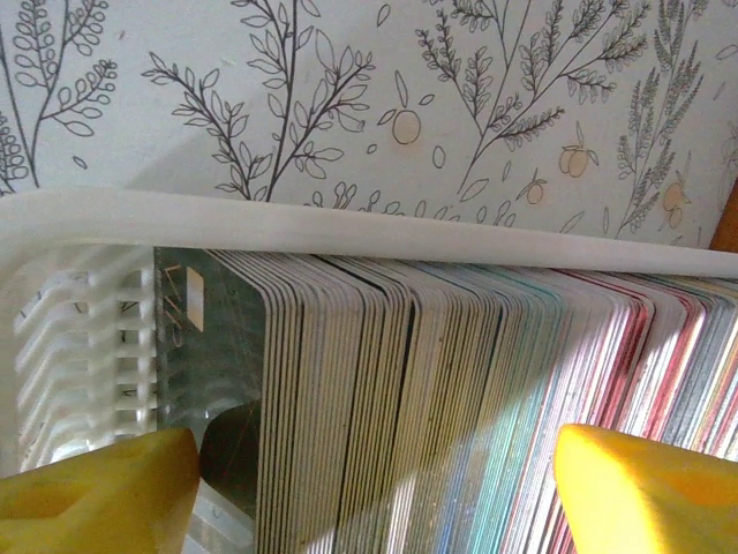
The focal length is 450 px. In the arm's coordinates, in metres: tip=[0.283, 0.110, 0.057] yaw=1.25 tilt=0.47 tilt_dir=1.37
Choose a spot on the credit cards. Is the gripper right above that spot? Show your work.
Credit cards: at (461, 394)
Spot straight below the gripper: (378, 448)
Error right in the image ≈ 0.011 m
Error up in the image ≈ 0.016 m
Image right, in the arm's axes = (cos(yaw), sin(yaw)) = (cos(1.25), sin(1.25)) = (0.315, 0.949)
Image up, in the arm's axes = (-sin(yaw), cos(yaw)) = (-0.949, 0.315)
Move = error right × image right + error up × image up = 0.011 × (0.315, 0.949) + 0.016 × (-0.949, 0.315) = (-0.012, 0.015) m
Target = tip + move = (0.283, 0.110) + (-0.012, 0.015) = (0.271, 0.125) m
Length of the move = √((-0.012)² + 0.015²) = 0.019 m
Lined up (within 0.02 m)? 0.019 < 0.02, so yes
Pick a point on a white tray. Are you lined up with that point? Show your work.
White tray: at (346, 225)
Spot straight below the gripper: (378, 448)
Error right in the image ≈ -0.003 m
Error up in the image ≈ 0.046 m
Image right, in the arm's axes = (cos(yaw), sin(yaw)) = (cos(1.25), sin(1.25)) = (0.315, 0.949)
Image up, in the arm's axes = (-sin(yaw), cos(yaw)) = (-0.949, 0.315)
Move = error right × image right + error up × image up = -0.003 × (0.315, 0.949) + 0.046 × (-0.949, 0.315) = (-0.045, 0.012) m
Target = tip + move = (0.283, 0.110) + (-0.045, 0.012) = (0.238, 0.122) m
Length of the move = √((-0.045)² + 0.012²) = 0.047 m
Lined up (within 0.02 m)? 0.047 ≥ 0.02, so no
